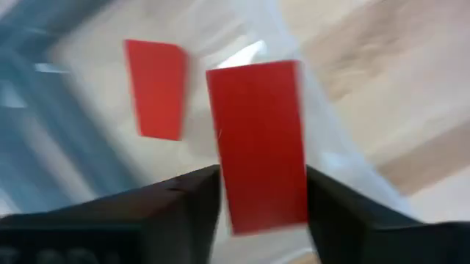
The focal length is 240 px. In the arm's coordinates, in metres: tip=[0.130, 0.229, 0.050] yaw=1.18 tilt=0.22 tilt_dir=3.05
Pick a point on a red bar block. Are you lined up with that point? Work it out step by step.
Red bar block: at (255, 132)
Where the gripper would land: (259, 175)
Gap right in the image: about -0.003 m
Gap up in the image: about 0.023 m
Image right, in the arm's axes = (cos(yaw), sin(yaw)) = (cos(1.18), sin(1.18)) = (0.381, 0.925)
Image up, in the arm's axes = (-sin(yaw), cos(yaw)) = (-0.925, 0.381)
Move = gap right * image right + gap up * image up = -0.003 * (0.381, 0.925) + 0.023 * (-0.925, 0.381) = (-0.022, 0.006) m
New position = tip + move = (0.130, 0.229) + (-0.022, 0.006) = (0.108, 0.235) m
Distance to move = sqrt((-0.022)^2 + 0.006^2) = 0.023 m
Lined up (within 0.02 m)? 0.023 >= 0.02, so no
